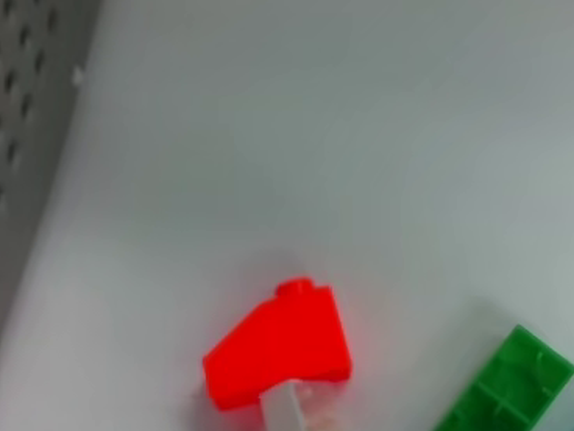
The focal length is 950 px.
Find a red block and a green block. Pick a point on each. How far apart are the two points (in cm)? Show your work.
Red block: pixel (290, 339), depth ≈ 20.4 cm
Green block: pixel (518, 383), depth ≈ 20.5 cm
Difference in the image plane ≈ 5.0 cm
Depth difference = 20.5 − 20.4 = 0.1 cm
Straight-line distance = √(difference in the image plane² + depth difference²) = √(5.0² + 0.1²) = 5.0 cm
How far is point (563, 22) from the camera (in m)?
0.237
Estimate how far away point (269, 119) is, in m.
0.232
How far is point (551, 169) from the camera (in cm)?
22.7
